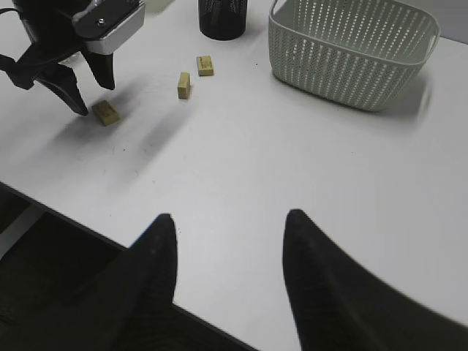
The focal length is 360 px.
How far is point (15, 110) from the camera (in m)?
0.464
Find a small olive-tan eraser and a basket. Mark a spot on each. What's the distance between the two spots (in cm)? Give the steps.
Small olive-tan eraser: pixel (184, 82), depth: about 48.1 cm
Basket: pixel (353, 53), depth: about 42.0 cm
Difference across the image: about 20.6 cm
Depth difference = 48.1 - 42.0 = 6.1 cm
Total distance = sqrt(difference across the image^2 + depth difference^2) = sqrt(20.6^2 + 6.1^2) = 21.5 cm
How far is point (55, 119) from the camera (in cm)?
45.7
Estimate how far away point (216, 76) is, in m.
0.524
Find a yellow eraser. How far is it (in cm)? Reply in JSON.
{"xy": [205, 63], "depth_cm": 52.3}
